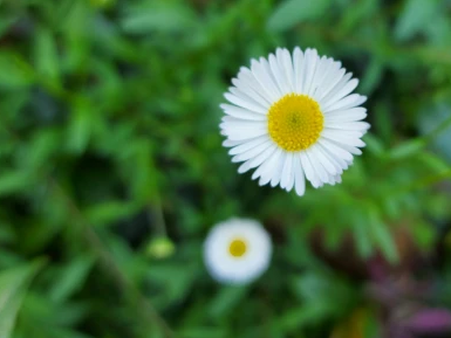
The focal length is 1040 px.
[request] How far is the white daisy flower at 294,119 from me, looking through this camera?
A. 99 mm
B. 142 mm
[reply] B
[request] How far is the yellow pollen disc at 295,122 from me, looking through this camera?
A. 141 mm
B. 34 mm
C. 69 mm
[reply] A
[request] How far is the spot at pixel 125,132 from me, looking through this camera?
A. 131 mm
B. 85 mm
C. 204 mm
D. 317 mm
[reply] C
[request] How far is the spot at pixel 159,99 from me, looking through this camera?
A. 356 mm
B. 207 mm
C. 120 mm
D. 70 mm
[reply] B
